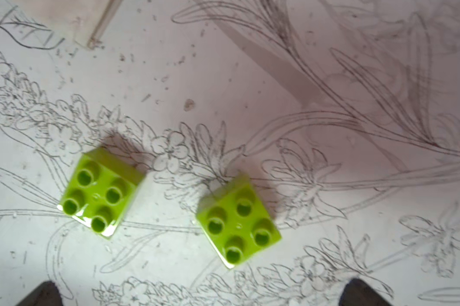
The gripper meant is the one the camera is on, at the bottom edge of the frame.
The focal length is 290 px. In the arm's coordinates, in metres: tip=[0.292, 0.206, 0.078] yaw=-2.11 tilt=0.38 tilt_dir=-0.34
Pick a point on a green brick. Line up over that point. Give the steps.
Green brick: pixel (231, 214)
Where the gripper would land: (209, 235)
Offset right in the image ≈ 0.010 m
Offset up in the image ≈ 0.009 m
Image right, in the arm's axes = (cos(yaw), sin(yaw)) = (cos(-2.11), sin(-2.11)) = (-0.513, -0.858)
Image up, in the arm's axes = (-sin(yaw), cos(yaw)) = (0.858, -0.513)
Move = offset right × image right + offset up × image up = 0.010 × (-0.513, -0.858) + 0.009 × (0.858, -0.513) = (0.003, -0.013) m
Goal = tip + move = (0.292, 0.206) + (0.003, -0.013) = (0.295, 0.193) m
Distance to move = √(0.003² + (-0.013)²) = 0.013 m
Lined up already (within 0.02 m)? 0.013 < 0.02, so yes
